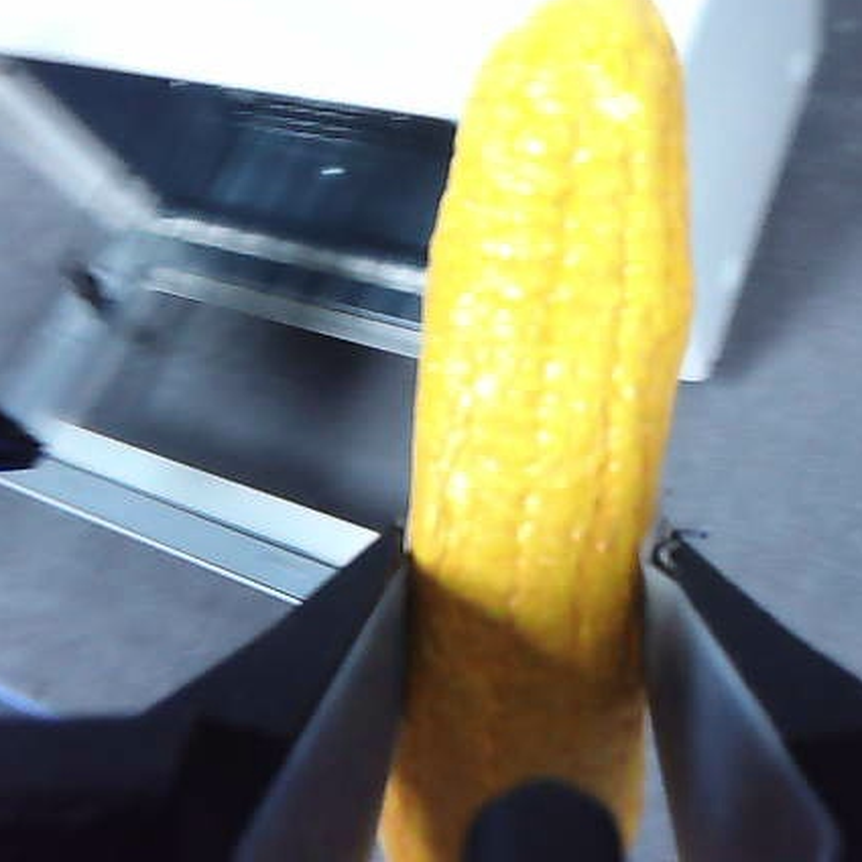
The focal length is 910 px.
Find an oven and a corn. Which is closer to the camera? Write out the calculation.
Oven: pixel (476, 9), depth ≈ 31.6 cm
Corn: pixel (556, 336), depth ≈ 10.8 cm
Comparison: 10.8 < 31.6
Answer: corn
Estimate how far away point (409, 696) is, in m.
0.12
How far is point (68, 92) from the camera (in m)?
0.47
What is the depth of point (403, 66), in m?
0.31
